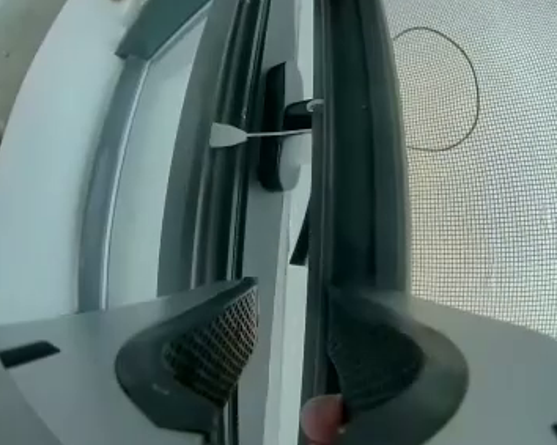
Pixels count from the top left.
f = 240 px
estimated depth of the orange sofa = no orange sofa in this image
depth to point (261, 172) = 0.186 meters
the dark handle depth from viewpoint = 0.182 meters
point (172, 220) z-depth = 0.196 meters
